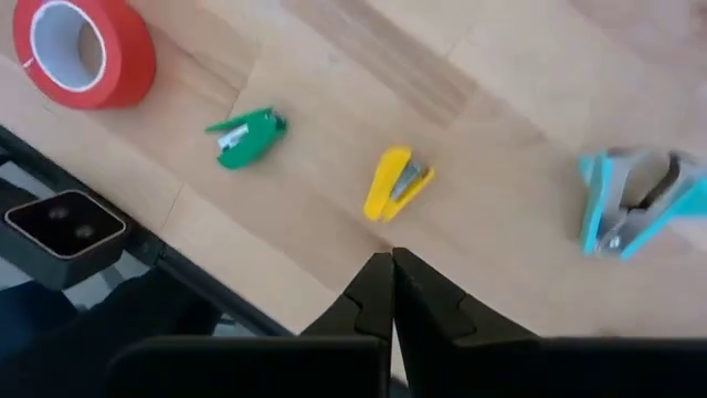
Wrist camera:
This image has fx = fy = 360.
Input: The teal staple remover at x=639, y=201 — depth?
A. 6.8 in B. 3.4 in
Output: A
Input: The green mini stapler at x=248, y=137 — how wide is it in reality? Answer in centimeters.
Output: 2.5 cm.
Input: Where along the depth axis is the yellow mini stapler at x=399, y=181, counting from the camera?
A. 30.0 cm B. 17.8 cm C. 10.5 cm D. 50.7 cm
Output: B
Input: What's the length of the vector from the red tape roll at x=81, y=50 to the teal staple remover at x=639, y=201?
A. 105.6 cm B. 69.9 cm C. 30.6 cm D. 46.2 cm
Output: C
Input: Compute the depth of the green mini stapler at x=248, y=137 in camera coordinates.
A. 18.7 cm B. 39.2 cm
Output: A
